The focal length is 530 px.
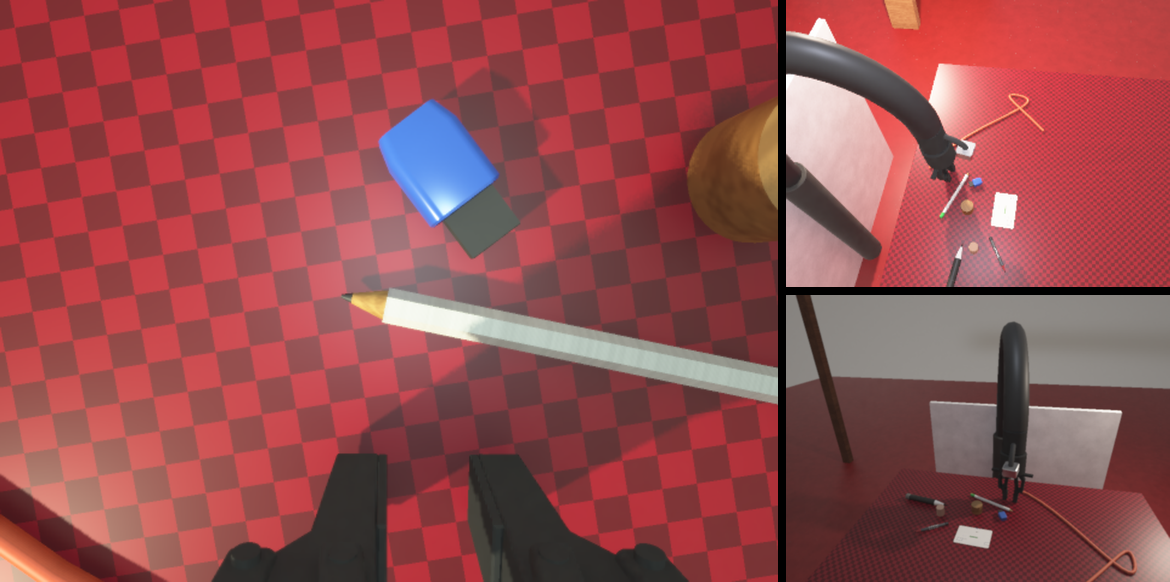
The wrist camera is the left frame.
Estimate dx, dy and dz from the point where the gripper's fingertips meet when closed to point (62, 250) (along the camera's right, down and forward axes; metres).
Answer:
(-0.087, -0.056, 0.002)

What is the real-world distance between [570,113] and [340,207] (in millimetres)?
58

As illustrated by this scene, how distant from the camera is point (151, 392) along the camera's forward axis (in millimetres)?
128

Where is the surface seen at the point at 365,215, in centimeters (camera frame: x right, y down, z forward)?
(-0.6, -1.8, 12.6)

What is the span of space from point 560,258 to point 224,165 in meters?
0.083

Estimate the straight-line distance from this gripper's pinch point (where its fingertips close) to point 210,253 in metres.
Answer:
0.075

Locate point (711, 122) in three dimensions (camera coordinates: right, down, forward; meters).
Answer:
(0.076, -0.039, 0.125)

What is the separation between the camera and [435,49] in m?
0.125

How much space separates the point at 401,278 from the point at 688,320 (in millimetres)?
69

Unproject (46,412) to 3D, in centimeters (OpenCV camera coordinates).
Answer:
(-8.2, 2.9, 12.8)

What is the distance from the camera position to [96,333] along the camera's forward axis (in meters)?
0.127

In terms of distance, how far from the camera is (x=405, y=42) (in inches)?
4.91

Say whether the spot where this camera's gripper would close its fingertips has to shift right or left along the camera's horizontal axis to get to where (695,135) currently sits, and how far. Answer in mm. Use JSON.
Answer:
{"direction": "right", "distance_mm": 63}

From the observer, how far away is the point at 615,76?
0.124 meters

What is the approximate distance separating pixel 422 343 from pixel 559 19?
82mm

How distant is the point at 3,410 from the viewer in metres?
0.128

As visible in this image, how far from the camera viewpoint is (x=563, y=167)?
0.125 meters

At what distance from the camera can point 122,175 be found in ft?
0.414

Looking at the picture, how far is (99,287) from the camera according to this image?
0.127 metres

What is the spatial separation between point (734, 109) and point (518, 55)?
5.2 centimetres

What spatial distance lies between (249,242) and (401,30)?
0.201 feet
